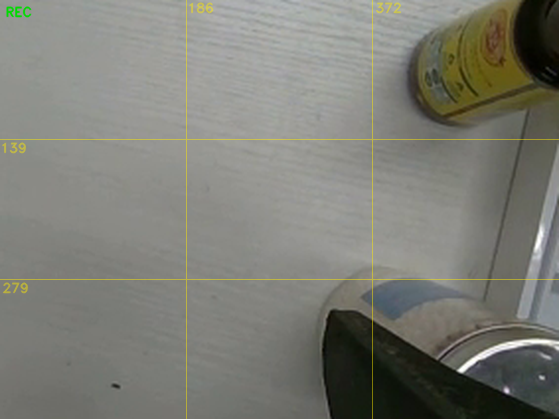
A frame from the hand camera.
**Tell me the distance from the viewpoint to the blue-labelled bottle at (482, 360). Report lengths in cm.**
20.8 centimeters.

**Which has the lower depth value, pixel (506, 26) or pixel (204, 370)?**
Pixel (506, 26).

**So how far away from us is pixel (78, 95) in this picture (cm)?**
33.6 centimeters.

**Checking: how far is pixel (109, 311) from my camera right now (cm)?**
34.2 centimeters.

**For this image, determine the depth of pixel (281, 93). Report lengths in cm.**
34.8 centimeters.

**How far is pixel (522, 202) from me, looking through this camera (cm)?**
34.4 centimeters.

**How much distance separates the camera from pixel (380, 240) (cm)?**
35.5 centimeters.

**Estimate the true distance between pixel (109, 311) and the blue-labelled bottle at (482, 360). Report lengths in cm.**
18.5 centimeters.

